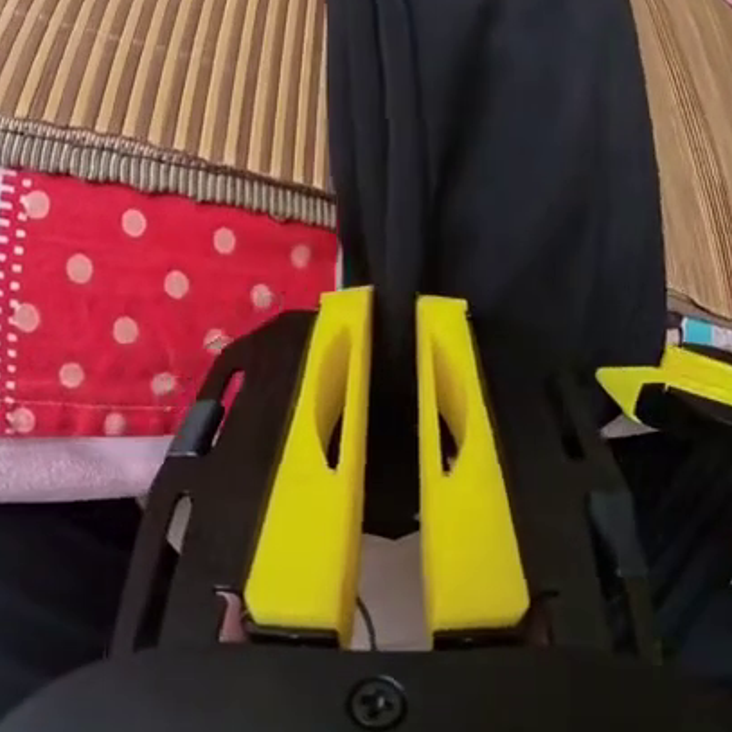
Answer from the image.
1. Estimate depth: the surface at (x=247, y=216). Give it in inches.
6.6
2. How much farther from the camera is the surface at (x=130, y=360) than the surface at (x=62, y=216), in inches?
0.8
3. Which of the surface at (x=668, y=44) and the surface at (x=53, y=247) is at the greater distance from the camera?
surface at (x=668, y=44)
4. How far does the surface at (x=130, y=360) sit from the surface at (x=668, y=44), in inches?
25.9
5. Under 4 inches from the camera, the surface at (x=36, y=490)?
no
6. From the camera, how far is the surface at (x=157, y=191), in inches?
6.0
